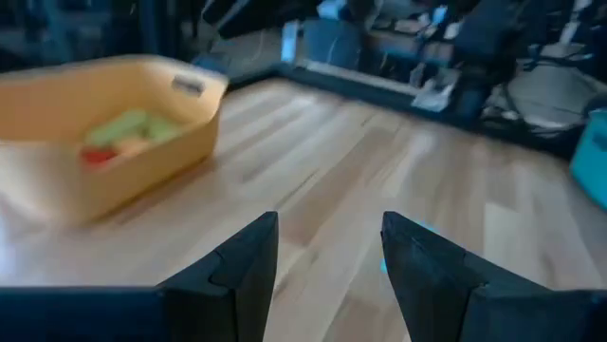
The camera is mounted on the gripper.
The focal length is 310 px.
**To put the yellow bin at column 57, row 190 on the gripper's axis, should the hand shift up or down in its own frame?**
Down.

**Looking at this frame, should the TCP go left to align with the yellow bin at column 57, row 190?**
Yes.

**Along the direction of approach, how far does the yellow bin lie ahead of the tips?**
Roughly 3.6 inches.

